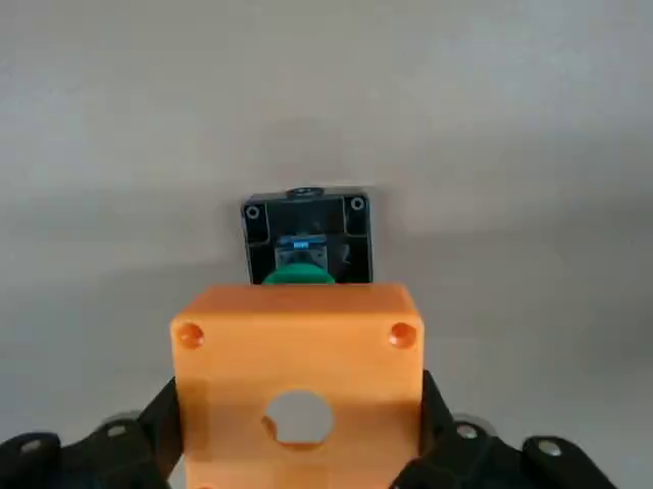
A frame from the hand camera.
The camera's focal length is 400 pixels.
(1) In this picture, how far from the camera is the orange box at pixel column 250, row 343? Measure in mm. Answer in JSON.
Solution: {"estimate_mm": 118}
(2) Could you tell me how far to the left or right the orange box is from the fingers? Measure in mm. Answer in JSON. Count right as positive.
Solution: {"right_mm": -14}
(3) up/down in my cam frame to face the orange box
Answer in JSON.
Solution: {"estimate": "up"}
